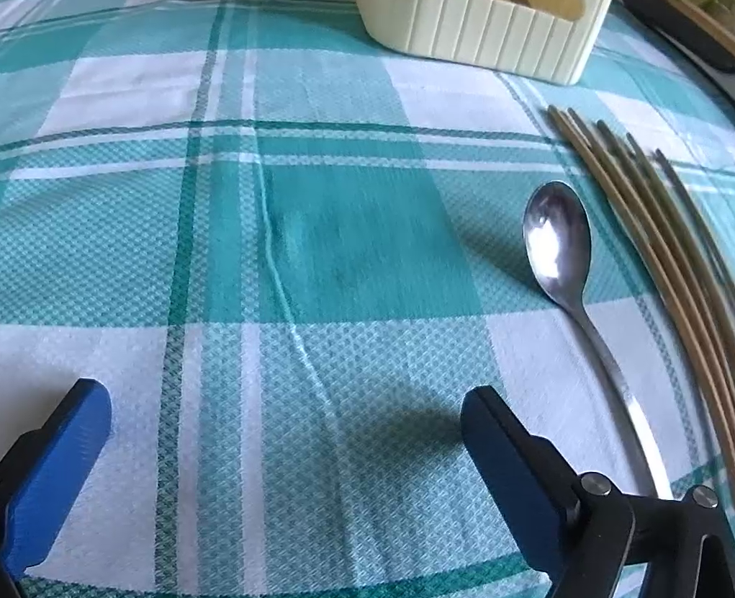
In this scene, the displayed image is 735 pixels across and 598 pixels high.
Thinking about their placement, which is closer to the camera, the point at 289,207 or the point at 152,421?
the point at 152,421

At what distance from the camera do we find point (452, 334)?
14.0cm

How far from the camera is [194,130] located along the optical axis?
6.69 inches

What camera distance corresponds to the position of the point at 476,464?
0.109 metres

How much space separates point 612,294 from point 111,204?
199mm

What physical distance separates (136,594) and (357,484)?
0.063m

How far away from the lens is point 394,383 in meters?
0.127

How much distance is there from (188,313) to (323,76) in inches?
5.97

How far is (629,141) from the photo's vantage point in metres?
0.244

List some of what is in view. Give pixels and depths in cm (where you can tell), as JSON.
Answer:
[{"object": "spoon", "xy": [561, 250], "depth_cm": 15.4}, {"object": "chopsticks", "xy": [675, 308]}]

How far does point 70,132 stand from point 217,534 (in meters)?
0.178

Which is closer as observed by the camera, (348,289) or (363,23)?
(348,289)

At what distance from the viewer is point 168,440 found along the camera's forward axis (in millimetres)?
104

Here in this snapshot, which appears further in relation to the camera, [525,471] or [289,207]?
[289,207]

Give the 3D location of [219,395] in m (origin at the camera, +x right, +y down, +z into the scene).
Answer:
(-0.039, 0.027, 0.114)

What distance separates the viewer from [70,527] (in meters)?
0.084

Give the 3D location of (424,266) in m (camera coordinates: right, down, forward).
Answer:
(0.020, -0.011, 0.153)

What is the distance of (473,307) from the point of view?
0.484 ft
